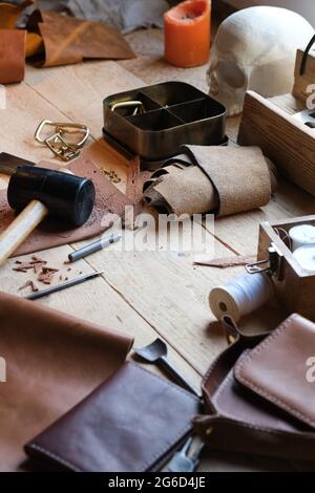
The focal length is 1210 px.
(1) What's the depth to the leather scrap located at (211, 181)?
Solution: Roughly 4.9 feet.
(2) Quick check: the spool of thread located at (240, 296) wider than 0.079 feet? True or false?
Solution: True.
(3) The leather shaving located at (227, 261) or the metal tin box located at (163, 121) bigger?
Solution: The metal tin box.
